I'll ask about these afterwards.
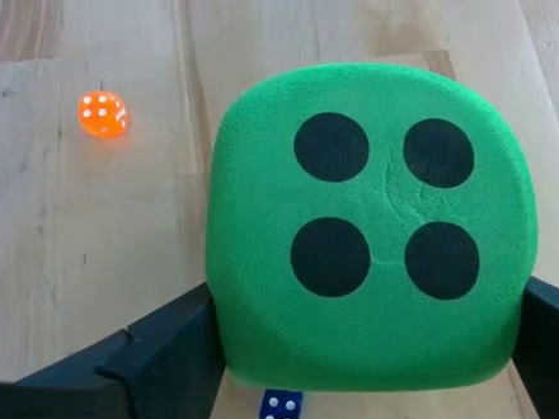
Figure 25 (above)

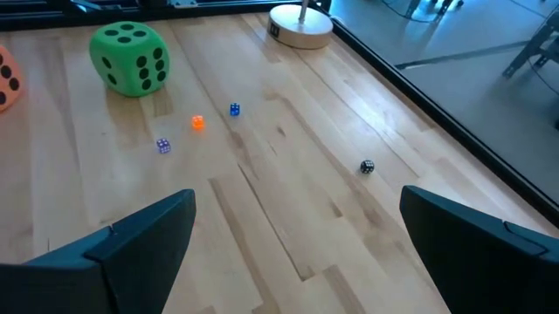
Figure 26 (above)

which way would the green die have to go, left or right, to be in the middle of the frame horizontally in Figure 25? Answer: left
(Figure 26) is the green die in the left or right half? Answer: left
